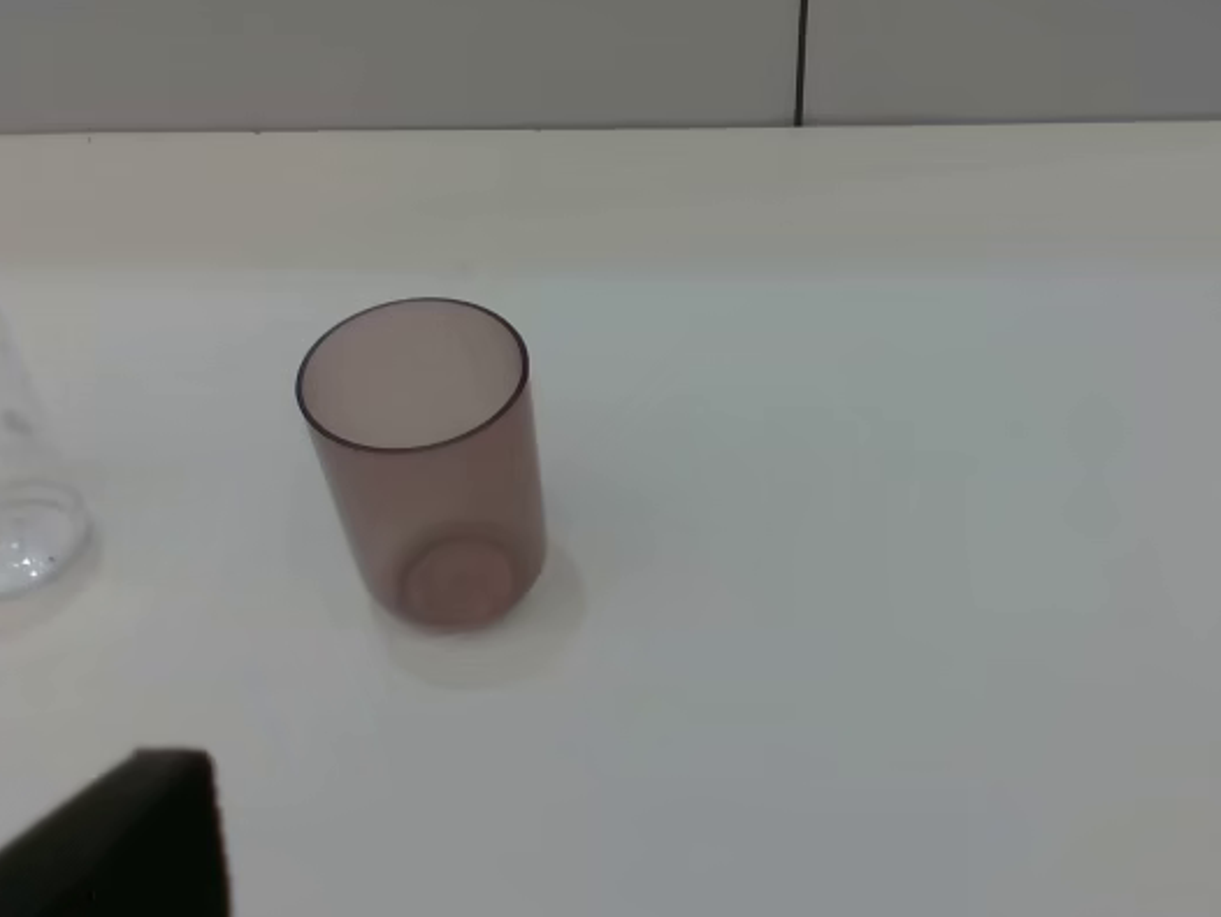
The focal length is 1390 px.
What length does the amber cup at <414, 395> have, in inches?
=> ~4.1 in.
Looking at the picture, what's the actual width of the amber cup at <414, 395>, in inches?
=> ~2.4 in.
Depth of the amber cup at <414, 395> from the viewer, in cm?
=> ~44.9 cm.
